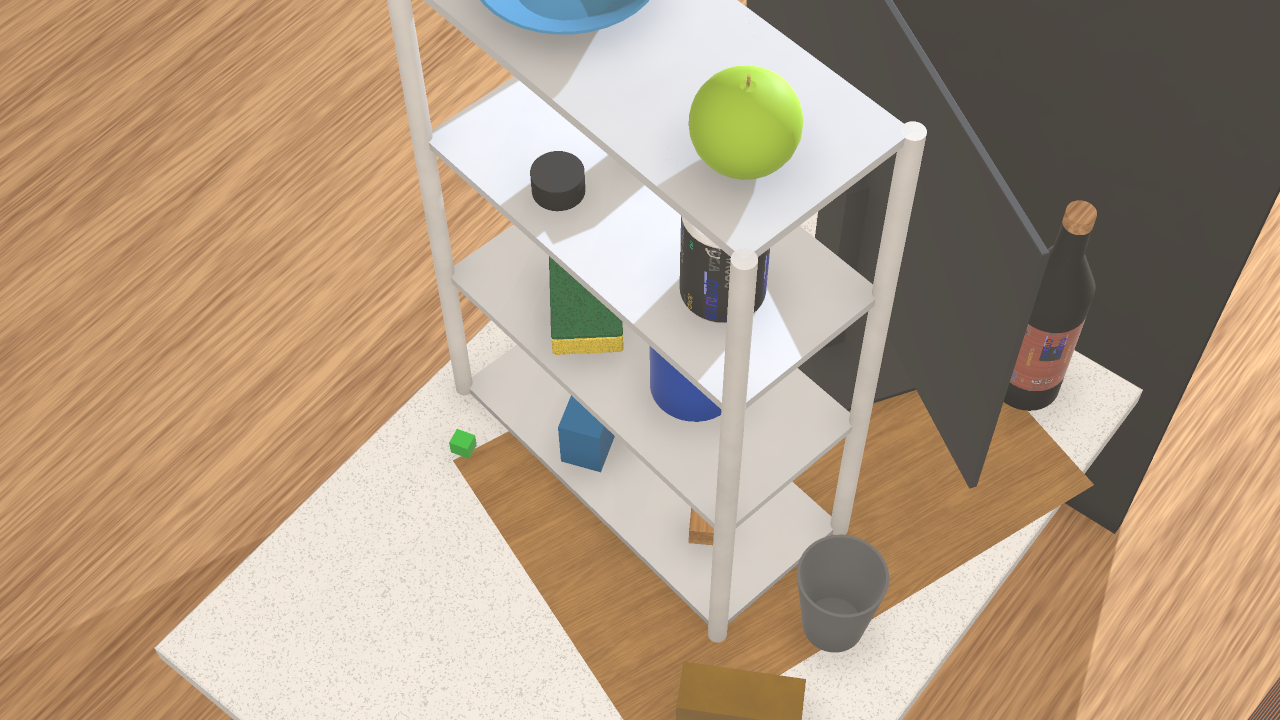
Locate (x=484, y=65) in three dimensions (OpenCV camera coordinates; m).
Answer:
(-0.278, -0.527, 3.027)

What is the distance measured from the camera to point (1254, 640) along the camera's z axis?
2391mm

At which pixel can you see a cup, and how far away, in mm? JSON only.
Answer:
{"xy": [840, 589], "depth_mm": 1733}

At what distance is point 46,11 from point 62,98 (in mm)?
228

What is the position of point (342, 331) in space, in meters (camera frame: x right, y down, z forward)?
(-0.475, -0.046, 2.702)

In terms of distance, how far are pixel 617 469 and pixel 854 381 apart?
28.7 cm

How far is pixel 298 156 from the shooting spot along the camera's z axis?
2909mm

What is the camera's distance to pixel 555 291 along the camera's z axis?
1664mm

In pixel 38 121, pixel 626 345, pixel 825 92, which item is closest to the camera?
pixel 825 92

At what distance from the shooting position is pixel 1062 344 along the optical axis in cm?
177.2

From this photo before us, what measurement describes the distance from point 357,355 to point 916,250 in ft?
4.178

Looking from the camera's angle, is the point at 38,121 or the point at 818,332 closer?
the point at 818,332

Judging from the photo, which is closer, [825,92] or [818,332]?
[825,92]

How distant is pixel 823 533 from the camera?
1781 mm

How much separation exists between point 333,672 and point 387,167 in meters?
1.356

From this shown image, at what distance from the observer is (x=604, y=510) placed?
1.798 m

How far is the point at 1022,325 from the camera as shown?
1.443 m

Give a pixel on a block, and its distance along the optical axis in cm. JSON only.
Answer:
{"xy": [462, 443], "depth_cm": 183.4}

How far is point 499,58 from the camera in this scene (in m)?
1.326
